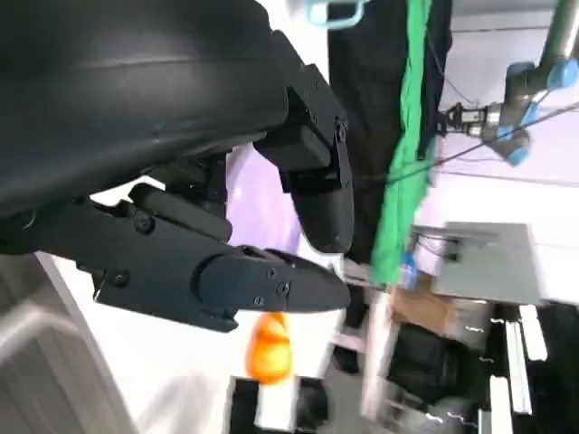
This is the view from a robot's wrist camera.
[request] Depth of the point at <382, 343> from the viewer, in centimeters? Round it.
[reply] The point at <382, 343> is at a depth of 122 cm.
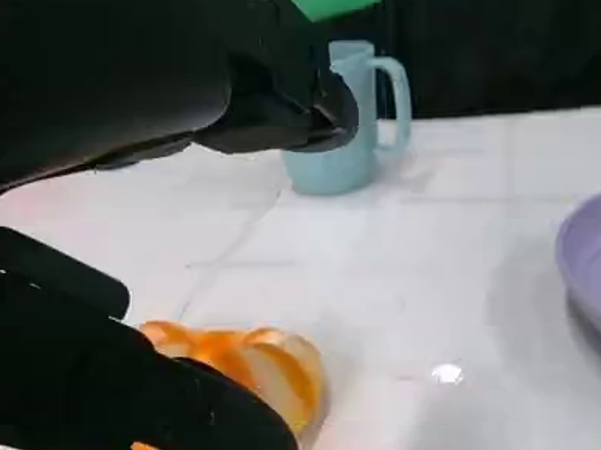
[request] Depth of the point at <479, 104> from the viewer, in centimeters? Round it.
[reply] The point at <479, 104> is at a depth of 73 cm.
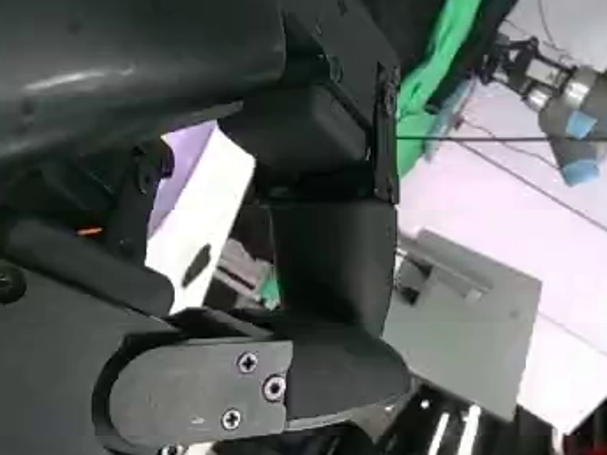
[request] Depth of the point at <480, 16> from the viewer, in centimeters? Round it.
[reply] The point at <480, 16> is at a depth of 111 cm.
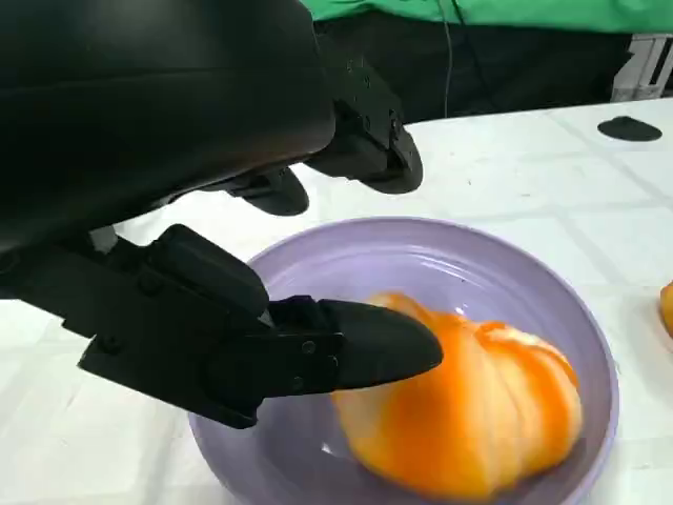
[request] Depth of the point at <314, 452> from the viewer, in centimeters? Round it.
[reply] The point at <314, 452> is at a depth of 18 cm.
